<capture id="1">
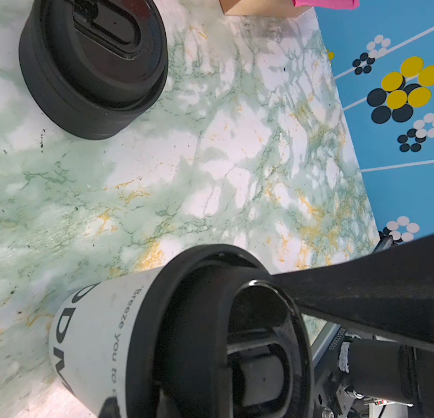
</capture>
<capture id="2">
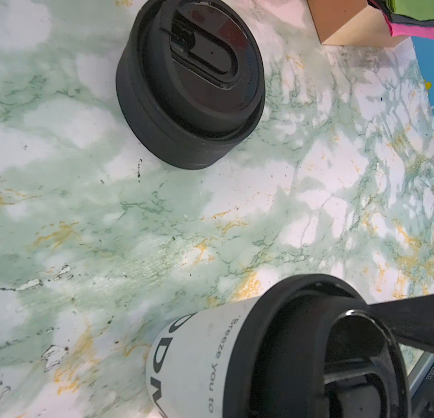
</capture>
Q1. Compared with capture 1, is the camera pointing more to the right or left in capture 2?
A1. left

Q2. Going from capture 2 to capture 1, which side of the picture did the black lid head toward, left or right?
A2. left

